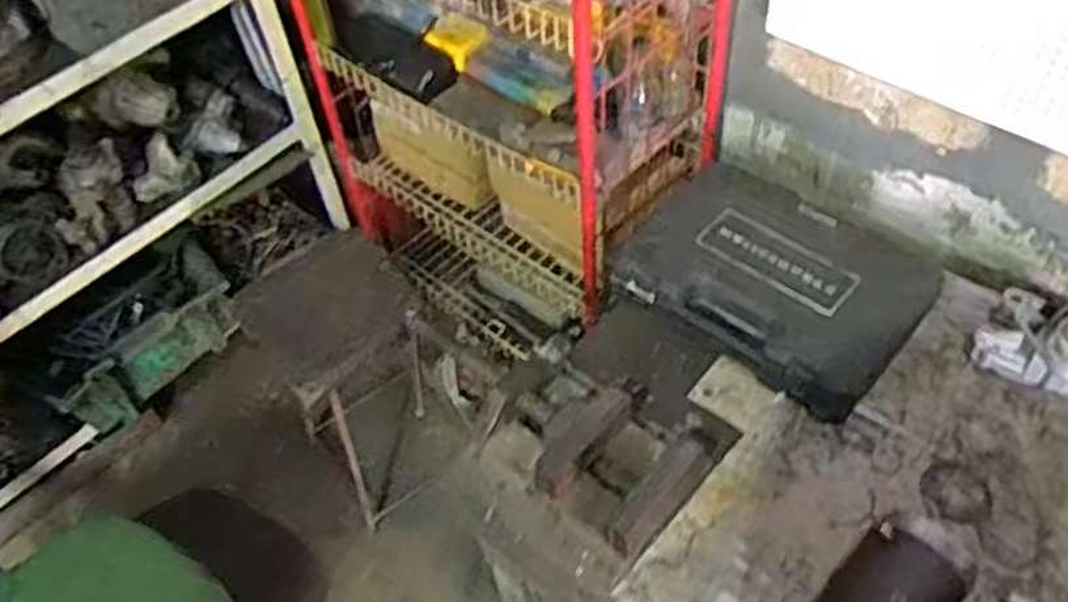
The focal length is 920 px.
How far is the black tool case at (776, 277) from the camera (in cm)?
127.3
